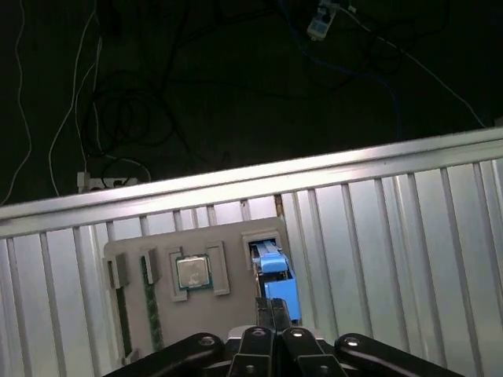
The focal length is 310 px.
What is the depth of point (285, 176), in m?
0.366
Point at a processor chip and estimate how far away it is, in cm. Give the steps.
Pixel: (192, 269)
Edge pixels: (191, 256), (195, 288)
Span in the image = √((195 - 191)² + (288 - 256)²) = 32 px
Physical span ≈ 3.6 cm
Distance from the camera = focal length × physical span / span in the image = 310 × 3.6 / 32 = 34.9 cm
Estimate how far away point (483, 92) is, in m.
1.209
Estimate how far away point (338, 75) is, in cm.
120.4
